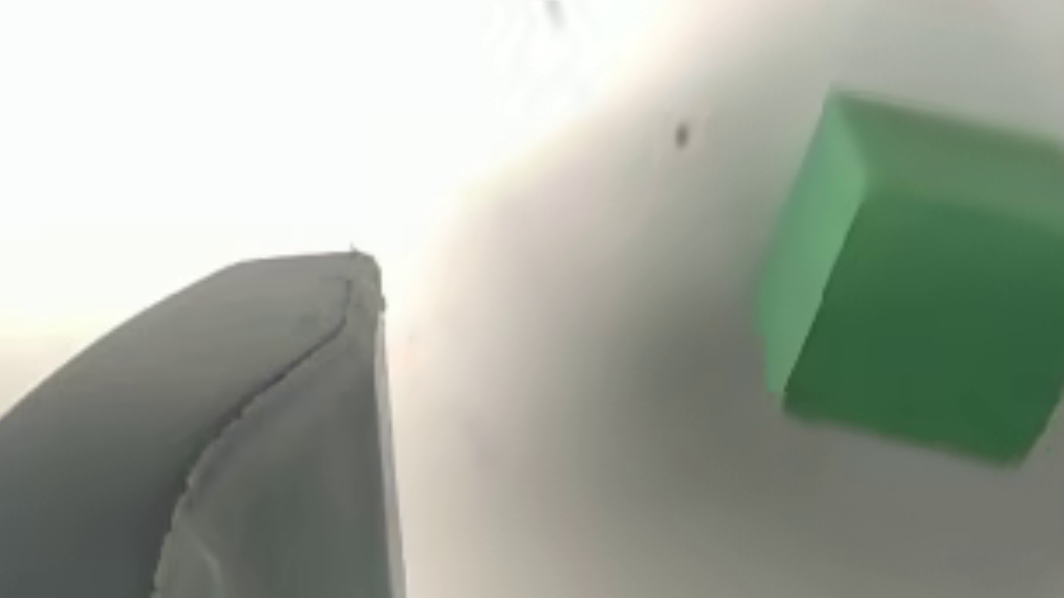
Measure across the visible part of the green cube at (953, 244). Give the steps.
Physical size ~ 5.4 cm
Edges: (907, 440), (982, 124)
Size in the image = sqrt((982 - 907)**2 + (440 - 124)**2) = 325 px
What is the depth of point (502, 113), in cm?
23.6
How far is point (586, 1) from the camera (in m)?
0.223
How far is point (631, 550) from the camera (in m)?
0.278
